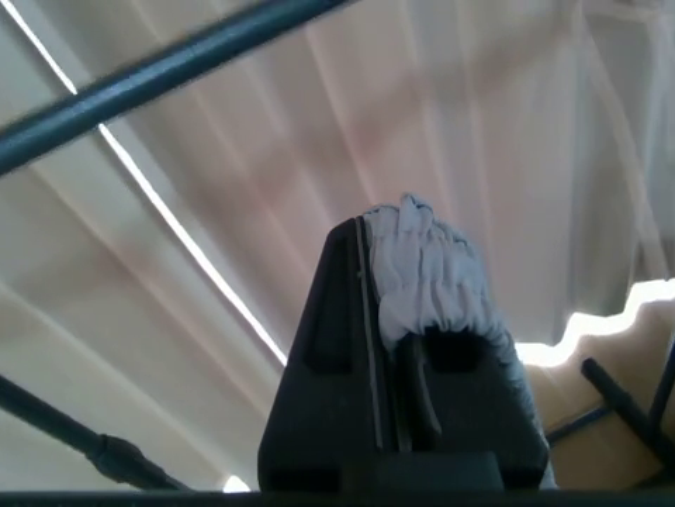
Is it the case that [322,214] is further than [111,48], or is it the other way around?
[322,214]

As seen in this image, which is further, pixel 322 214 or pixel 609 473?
pixel 609 473

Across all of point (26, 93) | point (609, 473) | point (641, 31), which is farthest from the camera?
point (609, 473)

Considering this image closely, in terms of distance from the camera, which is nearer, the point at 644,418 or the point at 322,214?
the point at 322,214

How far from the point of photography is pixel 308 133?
2.056ft

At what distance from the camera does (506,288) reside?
3.296 feet

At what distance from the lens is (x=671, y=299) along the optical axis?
1189 millimetres

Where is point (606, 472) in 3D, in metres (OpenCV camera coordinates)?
(0.589, 0.479, 0.990)

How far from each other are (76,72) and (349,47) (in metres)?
0.314

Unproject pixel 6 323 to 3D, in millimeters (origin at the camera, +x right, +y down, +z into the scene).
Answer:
(-479, 101, 659)

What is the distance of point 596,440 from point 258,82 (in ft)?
3.470

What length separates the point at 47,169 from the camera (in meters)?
0.570

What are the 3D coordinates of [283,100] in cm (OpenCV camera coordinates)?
(-6.9, -19.6, 58.5)

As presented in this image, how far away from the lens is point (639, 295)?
115.3cm

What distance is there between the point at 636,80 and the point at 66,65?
82.0 centimetres

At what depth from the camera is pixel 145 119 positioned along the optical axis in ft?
1.789

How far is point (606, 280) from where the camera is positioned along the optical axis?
108.9cm

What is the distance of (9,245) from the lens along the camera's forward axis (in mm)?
591

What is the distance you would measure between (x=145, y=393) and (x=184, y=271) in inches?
11.58

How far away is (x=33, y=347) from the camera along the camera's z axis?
70.5 cm

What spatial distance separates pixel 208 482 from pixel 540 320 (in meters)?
0.912

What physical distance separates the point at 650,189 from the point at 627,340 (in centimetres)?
43.6

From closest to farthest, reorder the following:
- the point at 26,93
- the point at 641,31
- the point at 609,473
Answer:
the point at 26,93
the point at 641,31
the point at 609,473
